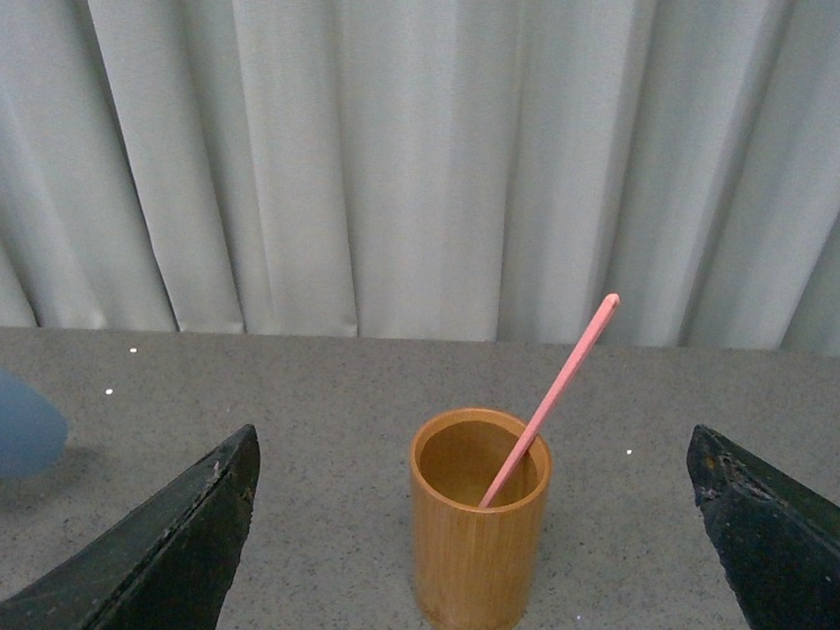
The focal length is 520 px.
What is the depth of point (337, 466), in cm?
46.4
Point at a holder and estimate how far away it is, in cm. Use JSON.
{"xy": [479, 565], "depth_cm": 29.5}
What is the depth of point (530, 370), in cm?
58.6
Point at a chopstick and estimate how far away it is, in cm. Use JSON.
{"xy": [550, 394], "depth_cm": 30.4}
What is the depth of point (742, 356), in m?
0.610
